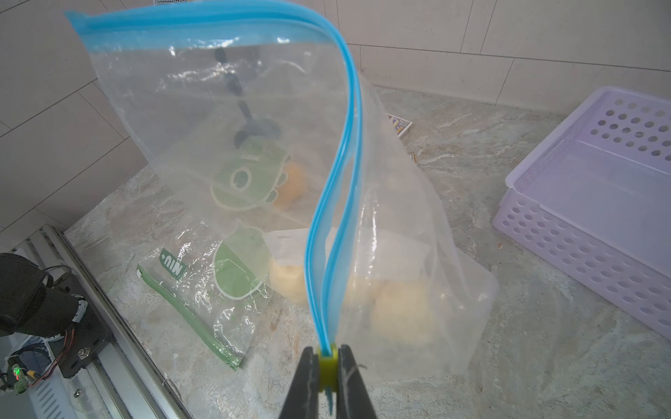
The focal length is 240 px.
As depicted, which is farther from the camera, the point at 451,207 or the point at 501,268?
the point at 451,207

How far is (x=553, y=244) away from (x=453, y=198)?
5.38 inches

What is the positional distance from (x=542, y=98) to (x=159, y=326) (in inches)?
31.20

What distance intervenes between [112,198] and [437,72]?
805mm

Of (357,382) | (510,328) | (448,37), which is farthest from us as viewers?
(448,37)

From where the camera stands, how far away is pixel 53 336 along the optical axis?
36.8 cm

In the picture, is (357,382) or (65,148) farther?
(65,148)

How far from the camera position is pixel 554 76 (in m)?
0.435

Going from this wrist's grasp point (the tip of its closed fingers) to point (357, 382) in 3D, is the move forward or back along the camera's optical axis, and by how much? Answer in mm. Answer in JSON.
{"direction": "back", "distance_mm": 22}

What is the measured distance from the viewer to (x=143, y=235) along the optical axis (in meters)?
0.474

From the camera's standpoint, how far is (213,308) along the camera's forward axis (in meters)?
0.361

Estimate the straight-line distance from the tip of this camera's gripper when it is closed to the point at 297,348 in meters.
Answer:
0.245

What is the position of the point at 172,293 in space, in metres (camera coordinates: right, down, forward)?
(-0.251, 0.110, 0.385)

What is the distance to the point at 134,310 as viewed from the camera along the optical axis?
0.387 m

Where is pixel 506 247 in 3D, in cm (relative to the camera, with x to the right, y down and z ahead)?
(25.6, 3.4, 33.2)

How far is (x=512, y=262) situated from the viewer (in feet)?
1.047

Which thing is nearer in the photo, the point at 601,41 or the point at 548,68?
the point at 601,41

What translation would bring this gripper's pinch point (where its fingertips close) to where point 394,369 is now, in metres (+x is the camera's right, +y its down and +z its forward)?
(0.082, 0.115, 0.185)

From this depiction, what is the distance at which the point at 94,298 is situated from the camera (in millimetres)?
408

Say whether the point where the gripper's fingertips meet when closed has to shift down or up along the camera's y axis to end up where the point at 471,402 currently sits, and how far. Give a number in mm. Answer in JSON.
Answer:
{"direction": "down", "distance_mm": 132}

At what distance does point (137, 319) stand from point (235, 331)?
17.8 centimetres

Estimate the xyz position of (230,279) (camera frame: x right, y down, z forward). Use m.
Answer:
(-0.155, 0.088, 0.382)

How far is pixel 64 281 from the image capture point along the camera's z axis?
0.435 meters

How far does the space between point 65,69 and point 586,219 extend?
99.7cm

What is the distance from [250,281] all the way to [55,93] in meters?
0.599

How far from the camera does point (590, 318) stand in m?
0.272

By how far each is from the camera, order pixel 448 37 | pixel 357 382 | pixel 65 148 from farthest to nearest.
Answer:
pixel 65 148 > pixel 448 37 > pixel 357 382
